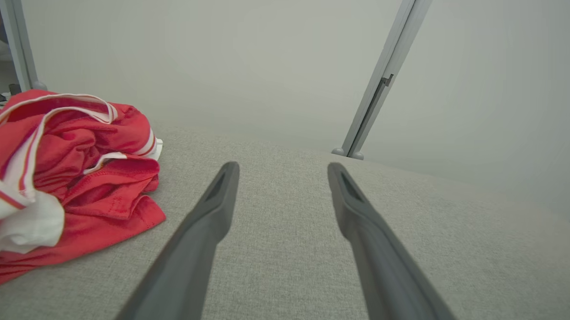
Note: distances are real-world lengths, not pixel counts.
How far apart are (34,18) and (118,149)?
0.712 m

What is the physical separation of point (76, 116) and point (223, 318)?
0.769 ft

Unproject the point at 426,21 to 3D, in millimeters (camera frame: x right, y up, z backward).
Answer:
(357, 352, -564)

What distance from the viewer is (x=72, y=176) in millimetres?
210

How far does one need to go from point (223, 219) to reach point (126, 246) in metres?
0.186

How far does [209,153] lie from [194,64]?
0.405m

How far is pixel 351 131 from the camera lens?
29.10 inches

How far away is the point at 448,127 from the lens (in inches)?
28.07

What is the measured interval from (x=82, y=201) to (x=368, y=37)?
2.158 feet

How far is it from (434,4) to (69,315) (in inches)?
32.07

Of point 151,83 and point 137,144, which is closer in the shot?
point 137,144

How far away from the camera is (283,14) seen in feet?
1.881

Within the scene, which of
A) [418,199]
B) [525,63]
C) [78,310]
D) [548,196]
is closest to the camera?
[78,310]

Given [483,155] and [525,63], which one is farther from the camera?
[483,155]

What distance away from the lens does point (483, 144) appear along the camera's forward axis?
734 mm

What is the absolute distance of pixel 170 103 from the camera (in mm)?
713

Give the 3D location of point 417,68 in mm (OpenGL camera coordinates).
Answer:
(365, 254, -625)

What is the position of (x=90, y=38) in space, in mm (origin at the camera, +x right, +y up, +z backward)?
(-533, 333, -619)

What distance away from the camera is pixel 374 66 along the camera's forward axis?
630 millimetres

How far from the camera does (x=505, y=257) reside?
30.5 cm

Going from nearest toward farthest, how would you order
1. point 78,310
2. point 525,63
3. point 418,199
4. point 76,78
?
point 78,310 < point 418,199 < point 525,63 < point 76,78

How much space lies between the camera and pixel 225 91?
687 millimetres

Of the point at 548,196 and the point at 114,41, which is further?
the point at 548,196
